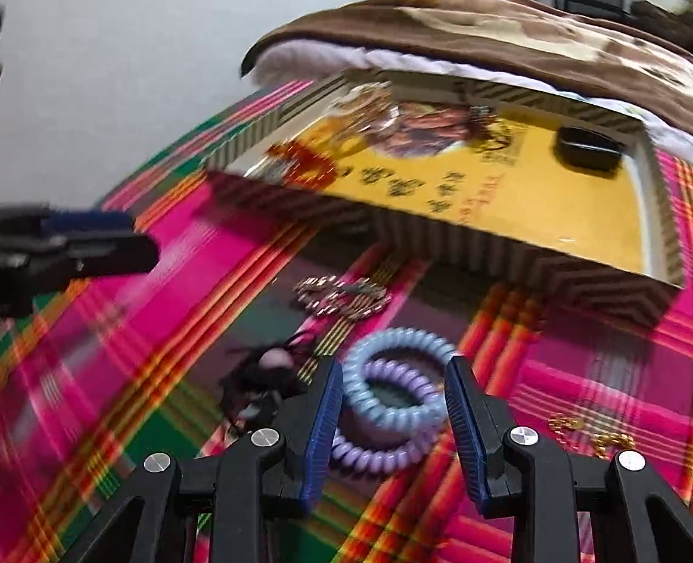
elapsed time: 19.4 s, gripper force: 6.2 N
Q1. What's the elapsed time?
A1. The elapsed time is 19.4 s.

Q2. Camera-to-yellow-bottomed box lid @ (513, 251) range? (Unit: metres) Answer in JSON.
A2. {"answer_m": 0.163}

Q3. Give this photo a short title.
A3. Gripper over coiled hair ties

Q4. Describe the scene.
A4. A black gripper with blue pads reaches toward a light blue and a purple coiled hair tie on a bright plaid cloth. Other small accessories lie nearby, and behind them is a shallow striped-edge box with a yellow bottom and a few items inside. A brown patterned blanket is in the background against a pale wall.

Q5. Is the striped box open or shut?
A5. Open

